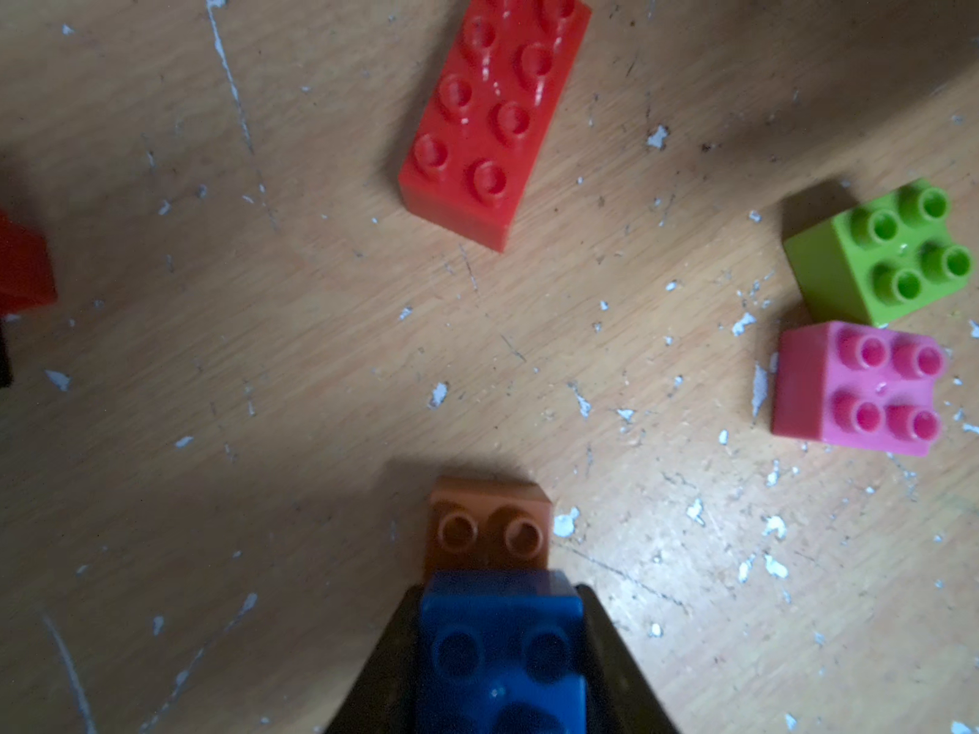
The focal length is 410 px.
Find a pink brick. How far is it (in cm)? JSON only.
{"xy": [855, 380], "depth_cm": 11.3}
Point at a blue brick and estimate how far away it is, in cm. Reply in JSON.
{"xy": [500, 643], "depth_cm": 7.4}
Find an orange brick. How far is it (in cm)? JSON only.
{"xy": [487, 518], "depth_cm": 9.6}
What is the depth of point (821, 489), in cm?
13.1
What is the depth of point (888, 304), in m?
0.114
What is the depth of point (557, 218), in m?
0.128
